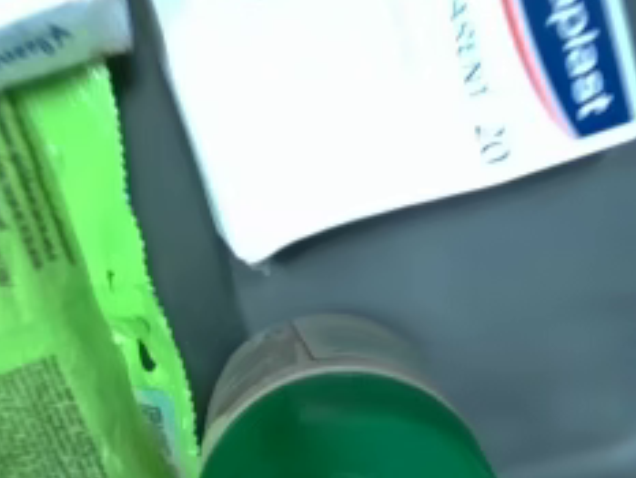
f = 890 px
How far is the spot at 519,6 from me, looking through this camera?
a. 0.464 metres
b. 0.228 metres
b.
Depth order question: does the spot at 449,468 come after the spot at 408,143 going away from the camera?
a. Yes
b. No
b.
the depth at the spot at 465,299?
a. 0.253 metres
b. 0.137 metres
a.
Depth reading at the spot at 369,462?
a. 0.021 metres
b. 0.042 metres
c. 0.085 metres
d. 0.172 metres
d.
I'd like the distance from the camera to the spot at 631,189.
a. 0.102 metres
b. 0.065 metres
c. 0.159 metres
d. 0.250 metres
d.
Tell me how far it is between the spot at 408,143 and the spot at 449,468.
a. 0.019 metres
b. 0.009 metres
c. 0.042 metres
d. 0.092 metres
d.
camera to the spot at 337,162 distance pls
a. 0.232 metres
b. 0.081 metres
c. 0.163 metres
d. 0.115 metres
a.
